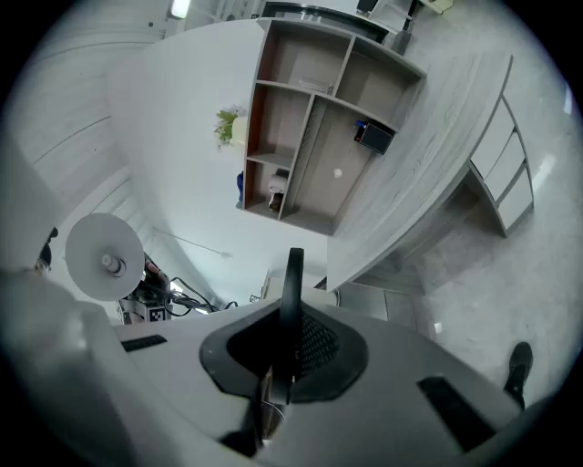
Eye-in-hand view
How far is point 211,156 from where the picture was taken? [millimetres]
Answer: ~717 mm.
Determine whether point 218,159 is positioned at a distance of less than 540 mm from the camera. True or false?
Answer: False.
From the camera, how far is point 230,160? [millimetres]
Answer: ~735 mm.
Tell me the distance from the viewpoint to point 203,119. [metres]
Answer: ~0.570 m.
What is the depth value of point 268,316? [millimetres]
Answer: ~77 mm.
